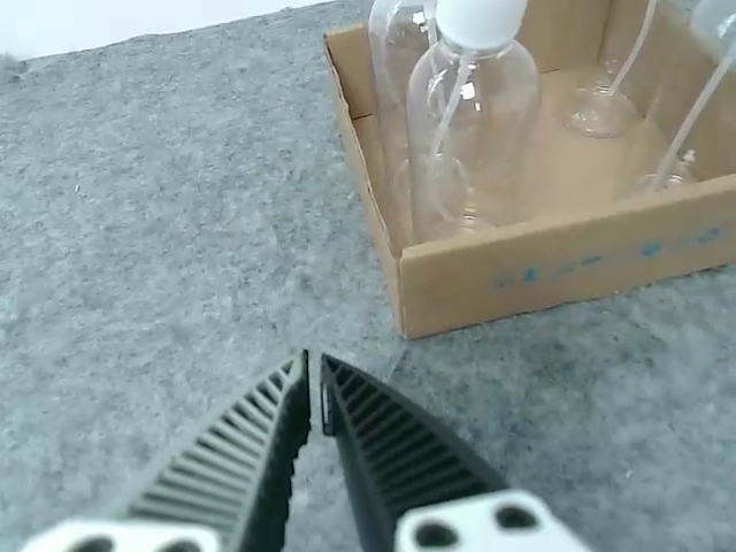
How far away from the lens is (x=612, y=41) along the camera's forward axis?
0.252 m

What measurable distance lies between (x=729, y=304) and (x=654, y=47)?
12.7cm

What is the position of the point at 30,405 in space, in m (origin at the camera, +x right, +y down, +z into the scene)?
(-0.130, 0.048, 0.200)

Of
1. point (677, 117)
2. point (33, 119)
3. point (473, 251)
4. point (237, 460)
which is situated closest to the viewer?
point (237, 460)

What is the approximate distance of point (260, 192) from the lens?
24.1 centimetres

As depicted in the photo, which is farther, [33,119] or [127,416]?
[33,119]

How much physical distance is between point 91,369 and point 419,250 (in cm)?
14.0

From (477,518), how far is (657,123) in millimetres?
221

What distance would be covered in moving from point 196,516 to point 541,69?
0.256 metres

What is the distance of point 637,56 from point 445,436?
22.7cm

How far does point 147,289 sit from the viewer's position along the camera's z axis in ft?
0.724

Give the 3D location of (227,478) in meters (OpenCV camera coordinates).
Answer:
(-0.023, 0.033, 0.087)

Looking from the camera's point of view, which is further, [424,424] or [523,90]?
[523,90]

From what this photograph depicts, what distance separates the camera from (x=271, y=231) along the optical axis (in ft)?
0.742

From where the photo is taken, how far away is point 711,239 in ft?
0.569

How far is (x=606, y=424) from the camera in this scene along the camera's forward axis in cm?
16.4

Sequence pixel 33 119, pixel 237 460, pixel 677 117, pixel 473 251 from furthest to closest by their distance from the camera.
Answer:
pixel 33 119
pixel 677 117
pixel 473 251
pixel 237 460

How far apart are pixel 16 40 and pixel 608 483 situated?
0.436m

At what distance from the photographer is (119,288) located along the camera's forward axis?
22.4 centimetres

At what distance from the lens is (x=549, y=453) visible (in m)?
0.162

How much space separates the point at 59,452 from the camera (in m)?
0.188

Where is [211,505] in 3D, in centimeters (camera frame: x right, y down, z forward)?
(-2.4, 3.5, 8.1)
